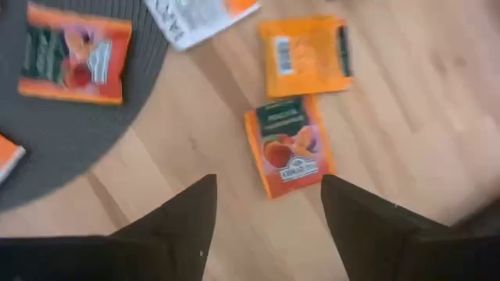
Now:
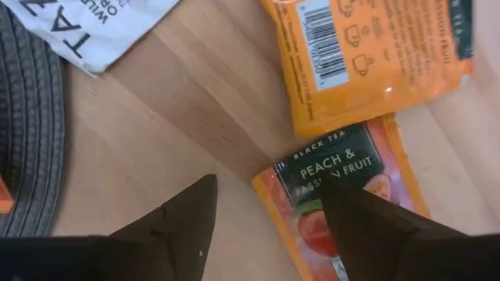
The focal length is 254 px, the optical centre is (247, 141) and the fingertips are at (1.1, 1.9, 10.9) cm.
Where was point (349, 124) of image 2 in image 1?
[293, 94]
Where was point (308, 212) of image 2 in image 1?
[269, 141]
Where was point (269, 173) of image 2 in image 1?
[252, 113]
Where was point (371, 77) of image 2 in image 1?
[303, 75]
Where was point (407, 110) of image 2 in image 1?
[321, 96]
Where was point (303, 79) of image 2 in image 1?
[274, 67]
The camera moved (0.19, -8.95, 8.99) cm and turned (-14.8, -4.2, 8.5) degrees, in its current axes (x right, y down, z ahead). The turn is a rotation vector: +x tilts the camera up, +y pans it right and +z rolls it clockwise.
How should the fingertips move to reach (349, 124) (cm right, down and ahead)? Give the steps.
Same point in image 1: (293, 94)
Lens distortion: small
Without the rotation = (293, 94) rotated by (14.8, 4.2, -8.5) degrees = (304, 11)
Disparity in y = 11 − 124 = -113 px
Pixels from centre = 11 − 141 = -130 px
Depth = (focal length × move down − pixels from centre × move ahead) / disparity = (254 × (-8.95) − (-130) × 8.99) / (-113) = (-2273.3 − (-1168.7)) / (-113) = -1104.6 / (-113) = 9.8 cm
Right of the camera = (x − centre x) × depth / focal length = (349 − 247) × 9.8 / 254 = 3.9 cm
Down from the camera = (y − centre y) × depth / focal length = (124 − 141) × 9.8 / 254 = -0.7 cm
Offset = (right, down, depth) − fingertips = (3.9, -0.7, 9.8) − (1.1, 1.9, 10.9) = (2.8, -2.6, -1.1) cm
Between the fingers? no
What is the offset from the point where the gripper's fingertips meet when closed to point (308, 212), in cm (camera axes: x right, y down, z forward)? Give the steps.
Same point in image 1: (269, 141)
Lens distortion: small
Without the rotation = (269, 141) rotated by (14.8, 4.2, -8.5) degrees = (284, 69)
Disparity in y = 69 − 212 = -143 px
Pixels from centre = 69 − 141 = -72 px
Depth = (focal length × move down − pixels from centre × move ahead) / disparity = (254 × (-8.95) − (-72) × 8.99) / (-143) = (-2273.3 − (-647.28)) / (-143) = -1626.02 / (-143) = 11.4 cm
Right of the camera = (x − centre x) × depth / focal length = (308 − 247) × 11.4 / 254 = 2.7 cm
Down from the camera = (y − centre y) × depth / focal length = (212 − 141) × 11.4 / 254 = 3.2 cm
Offset = (right, down, depth) − fingertips = (2.7, 3.2, 11.4) − (1.1, 1.9, 10.9) = (1.6, 1.3, 0.5) cm
Between the fingers? maybe
